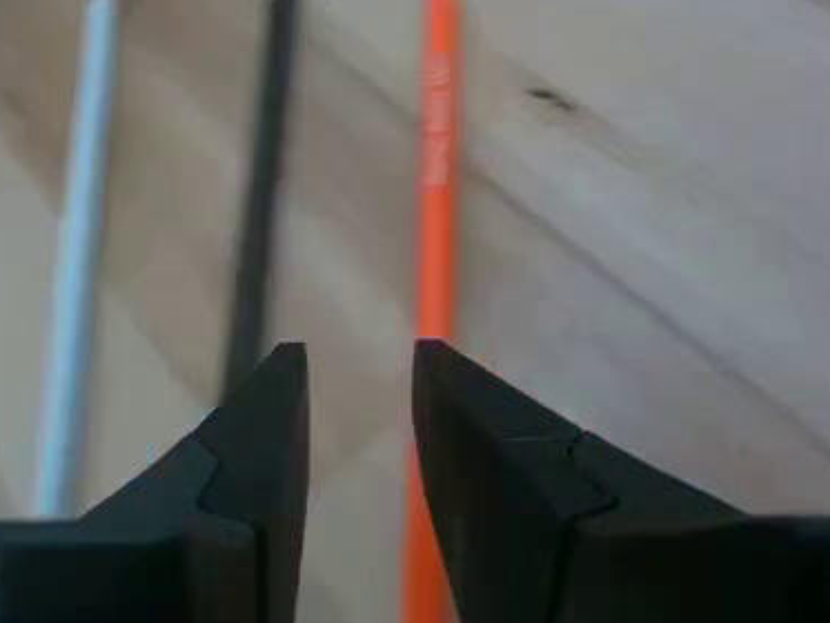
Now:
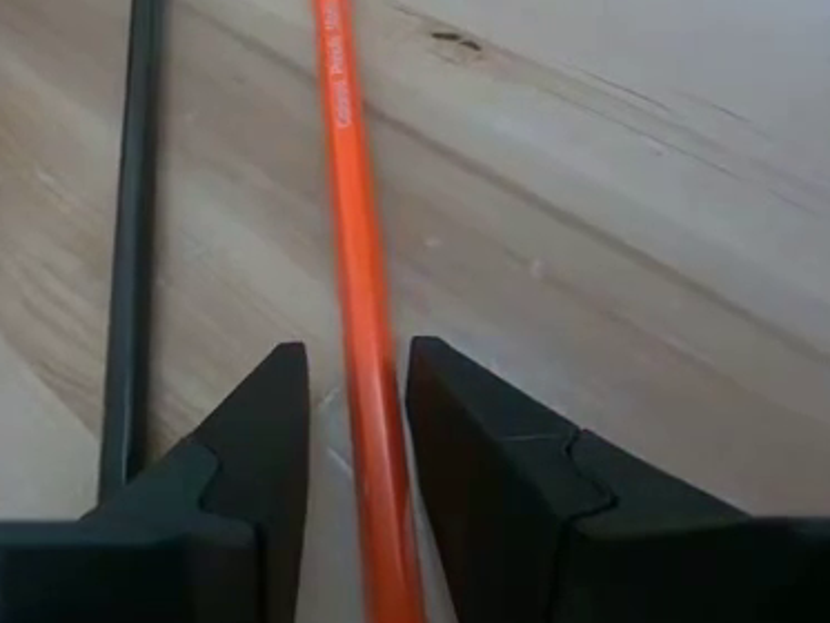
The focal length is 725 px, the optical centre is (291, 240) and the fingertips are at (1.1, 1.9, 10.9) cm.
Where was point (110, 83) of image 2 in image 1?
[241, 110]
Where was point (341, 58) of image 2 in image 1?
[443, 115]
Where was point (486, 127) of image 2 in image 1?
[564, 191]
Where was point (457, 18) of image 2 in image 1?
[554, 76]
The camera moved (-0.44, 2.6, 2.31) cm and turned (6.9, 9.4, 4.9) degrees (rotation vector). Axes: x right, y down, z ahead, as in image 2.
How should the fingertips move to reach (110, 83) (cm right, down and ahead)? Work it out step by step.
Same point in image 1: (241, 110)
Lens distortion: small
Without the rotation = (241, 110) rotated by (-6.9, -9.4, -4.9) degrees = (113, 206)
Parallax in y = 206 - 83 = 123 px
Pixels from centre = 206 - 240 = -34 px
Depth = (focal length * move down - pixels from centre * move ahead) / parallax = (725 * 2.6 - (-34) * 2.31) / 123 = (1885 - (-78.54)) / 123 = 1963.54 / 123 = 16.0 cm
Right of the camera = (x - centre x) * depth / focal length = (110 - 291) * 16.0 / 725 = -4.0 cm
Down from the camera = (y - centre y) * depth / focal length = (83 - 240) * 16.0 / 725 = -3.5 cm
From the fingertips = (right, down, depth) - fingertips = (-4.0, -3.5, 16.0) - (1.1, 1.9, 10.9) = (-5.1, -5.4, 5.1) cm
Is that point where the fingertips would close? no
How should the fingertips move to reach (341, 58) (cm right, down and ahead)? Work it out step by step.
Same point in image 1: (443, 115)
Lens distortion: small
Without the rotation = (443, 115) rotated by (-6.9, -9.4, -4.9) degrees = (314, 198)
Parallax in y = 198 - 58 = 140 px
Pixels from centre = 198 - 240 = -42 px
Depth = (focal length * move down - pixels from centre * move ahead) / parallax = (725 * 2.6 - (-42) * 2.31) / 140 = (1885 - (-97.02)) / 140 = 1982.02 / 140 = 14.2 cm
Right of the camera = (x - centre x) * depth / focal length = (341 - 291) * 14.2 / 725 = 1.0 cm
Down from the camera = (y - centre y) * depth / focal length = (58 - 240) * 14.2 / 725 = -3.6 cm
From the fingertips = (right, down, depth) - fingertips = (1.0, -3.6, 14.2) - (1.1, 1.9, 10.9) = (-0.1, -5.5, 3.3) cm
Is that point where the fingertips would close? no
